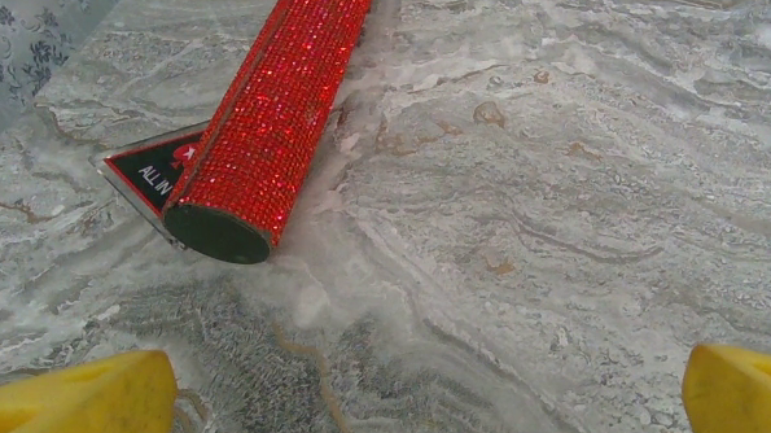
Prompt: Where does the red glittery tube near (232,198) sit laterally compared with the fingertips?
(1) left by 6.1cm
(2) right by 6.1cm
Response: 1

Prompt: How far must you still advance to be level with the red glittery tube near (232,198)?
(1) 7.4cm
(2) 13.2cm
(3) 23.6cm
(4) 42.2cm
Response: 1

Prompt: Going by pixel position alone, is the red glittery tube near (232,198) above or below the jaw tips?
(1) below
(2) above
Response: 2

